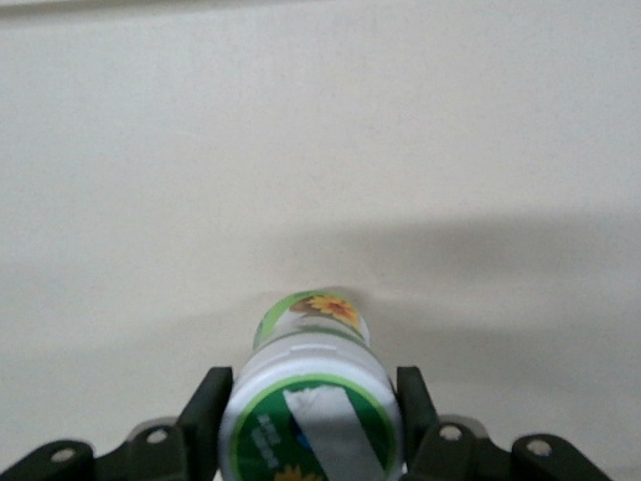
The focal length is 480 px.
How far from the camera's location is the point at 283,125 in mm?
224

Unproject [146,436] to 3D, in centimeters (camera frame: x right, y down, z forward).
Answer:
(-3.8, 4.3, 10.9)

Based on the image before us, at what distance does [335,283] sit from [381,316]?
2.8 cm

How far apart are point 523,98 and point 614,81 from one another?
42 millimetres

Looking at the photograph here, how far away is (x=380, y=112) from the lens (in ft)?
0.722

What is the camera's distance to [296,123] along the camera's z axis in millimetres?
224

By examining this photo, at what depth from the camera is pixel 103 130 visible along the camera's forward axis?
0.756ft

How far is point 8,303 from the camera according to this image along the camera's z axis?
0.249 metres

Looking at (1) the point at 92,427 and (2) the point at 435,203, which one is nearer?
(2) the point at 435,203

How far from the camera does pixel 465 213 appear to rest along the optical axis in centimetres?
22.6

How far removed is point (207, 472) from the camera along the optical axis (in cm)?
12.4

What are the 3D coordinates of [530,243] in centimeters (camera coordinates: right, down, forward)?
(10.1, 0.2, 22.6)

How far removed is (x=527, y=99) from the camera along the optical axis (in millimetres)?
214

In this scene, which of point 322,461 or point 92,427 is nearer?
point 322,461

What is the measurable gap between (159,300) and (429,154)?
15.1 cm

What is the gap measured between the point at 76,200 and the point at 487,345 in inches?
8.45

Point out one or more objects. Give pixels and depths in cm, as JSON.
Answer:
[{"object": "tray", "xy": [539, 122], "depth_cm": 21.5}, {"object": "gum", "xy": [310, 412], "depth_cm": 13.4}]

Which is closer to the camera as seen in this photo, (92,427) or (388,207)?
(388,207)
